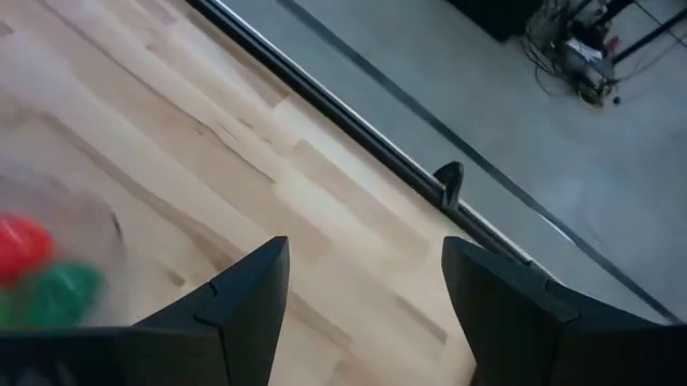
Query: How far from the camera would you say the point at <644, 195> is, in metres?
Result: 2.34
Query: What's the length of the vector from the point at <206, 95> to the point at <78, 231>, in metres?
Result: 0.20
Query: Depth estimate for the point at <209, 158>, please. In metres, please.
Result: 0.40
